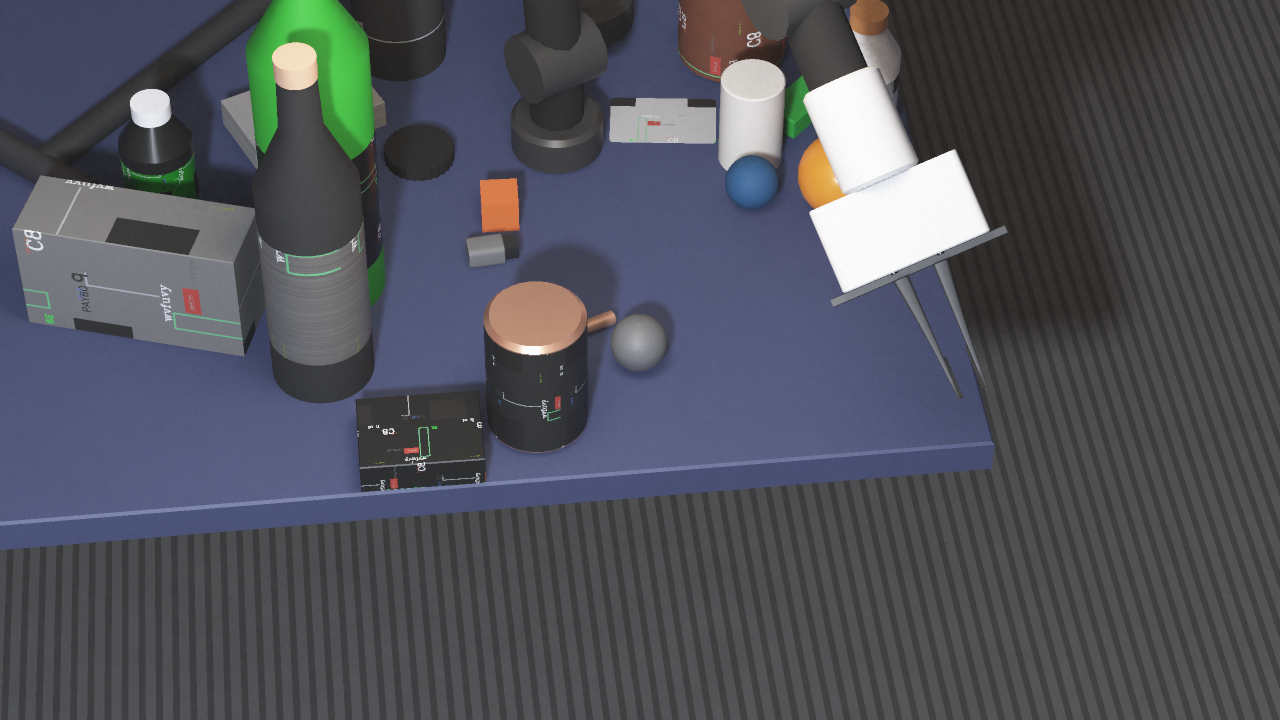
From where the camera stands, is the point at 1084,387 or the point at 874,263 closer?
the point at 874,263

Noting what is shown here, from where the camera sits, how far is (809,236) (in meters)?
2.411

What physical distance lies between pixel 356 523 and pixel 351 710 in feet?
0.767

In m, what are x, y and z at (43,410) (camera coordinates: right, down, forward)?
(-0.440, 0.037, 2.274)

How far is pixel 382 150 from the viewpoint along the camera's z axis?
2.478 metres

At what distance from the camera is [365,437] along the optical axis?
2.222 meters

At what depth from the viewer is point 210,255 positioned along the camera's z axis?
7.380ft

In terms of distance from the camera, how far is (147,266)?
2.266m

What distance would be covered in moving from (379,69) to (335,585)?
658mm

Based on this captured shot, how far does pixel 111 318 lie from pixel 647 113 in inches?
18.86

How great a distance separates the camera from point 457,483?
2223 millimetres

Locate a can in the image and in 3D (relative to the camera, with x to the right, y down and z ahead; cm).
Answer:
[536,366], at (-7.3, 0.5, 217.8)

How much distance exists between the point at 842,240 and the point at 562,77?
0.388 m

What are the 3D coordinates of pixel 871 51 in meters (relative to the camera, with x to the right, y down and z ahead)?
(0.180, -0.239, 2.393)

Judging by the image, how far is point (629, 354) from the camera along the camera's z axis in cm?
227.9

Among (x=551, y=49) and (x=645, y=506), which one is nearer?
(x=551, y=49)

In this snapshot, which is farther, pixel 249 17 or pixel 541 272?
pixel 249 17

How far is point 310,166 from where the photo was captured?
7.004 feet

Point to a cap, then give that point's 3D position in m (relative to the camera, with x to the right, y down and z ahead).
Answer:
(419, 152), at (-0.176, -0.166, 2.460)
